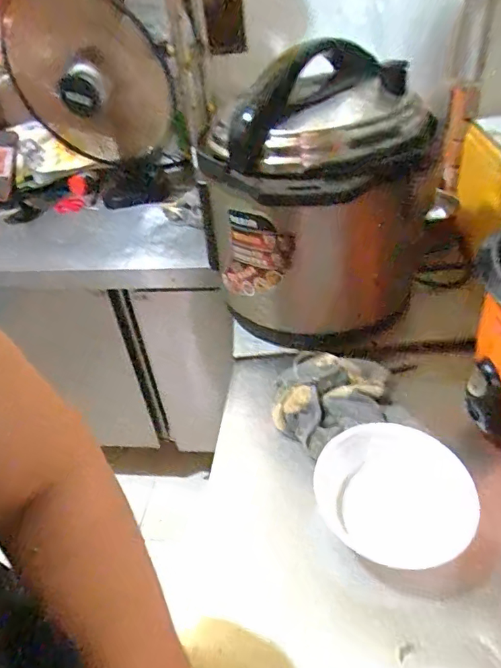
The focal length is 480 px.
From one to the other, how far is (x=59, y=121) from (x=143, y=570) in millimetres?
1039

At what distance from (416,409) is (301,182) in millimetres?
349

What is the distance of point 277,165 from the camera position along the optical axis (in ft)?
1.917

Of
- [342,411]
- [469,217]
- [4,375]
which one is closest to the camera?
[4,375]

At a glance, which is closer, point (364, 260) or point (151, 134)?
point (364, 260)

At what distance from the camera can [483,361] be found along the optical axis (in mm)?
549

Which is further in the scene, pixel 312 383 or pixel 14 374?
pixel 312 383

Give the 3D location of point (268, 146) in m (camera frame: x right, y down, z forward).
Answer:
(0.023, -0.234, 0.595)

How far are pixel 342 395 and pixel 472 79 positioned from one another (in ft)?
2.651

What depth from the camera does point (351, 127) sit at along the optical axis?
0.574 m

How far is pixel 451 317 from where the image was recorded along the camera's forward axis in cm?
72.2

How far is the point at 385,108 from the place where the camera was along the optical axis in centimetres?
59.5

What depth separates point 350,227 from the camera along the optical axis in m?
0.601

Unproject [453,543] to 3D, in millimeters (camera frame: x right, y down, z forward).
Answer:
(195, 201, 458)

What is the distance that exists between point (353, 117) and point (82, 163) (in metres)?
0.934

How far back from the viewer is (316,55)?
662mm

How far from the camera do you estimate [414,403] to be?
26.39 inches

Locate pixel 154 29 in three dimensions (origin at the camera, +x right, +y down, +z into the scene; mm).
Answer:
(-229, -726, 1138)

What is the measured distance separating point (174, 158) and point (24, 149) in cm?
37.8

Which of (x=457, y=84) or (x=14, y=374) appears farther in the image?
(x=457, y=84)

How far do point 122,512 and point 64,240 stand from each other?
2.923 ft

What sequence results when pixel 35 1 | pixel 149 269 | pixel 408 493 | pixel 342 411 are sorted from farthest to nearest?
pixel 35 1
pixel 149 269
pixel 342 411
pixel 408 493

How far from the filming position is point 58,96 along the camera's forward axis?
3.339 feet
